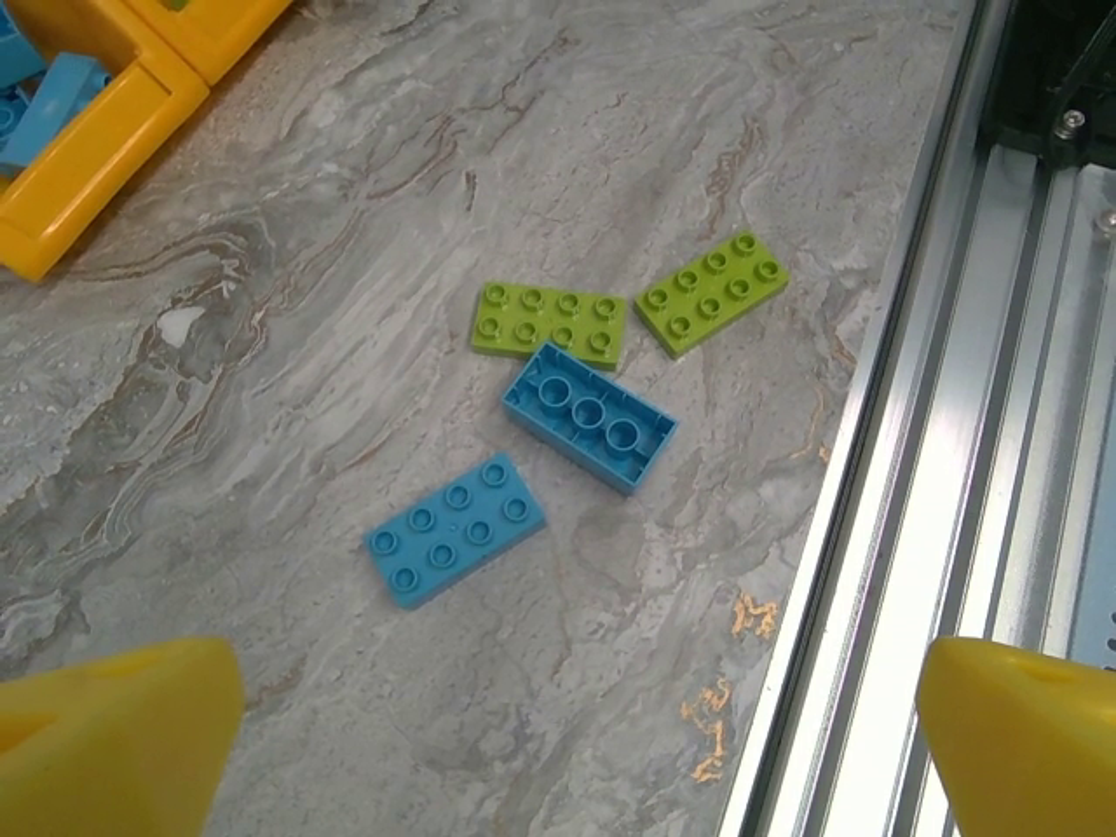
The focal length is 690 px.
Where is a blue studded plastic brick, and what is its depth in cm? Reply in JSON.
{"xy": [475, 518], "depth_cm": 25.6}
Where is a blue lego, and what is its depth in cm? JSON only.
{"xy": [75, 79], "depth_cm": 31.4}
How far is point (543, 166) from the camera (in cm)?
33.4
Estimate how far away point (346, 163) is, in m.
0.338
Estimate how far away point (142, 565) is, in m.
0.276
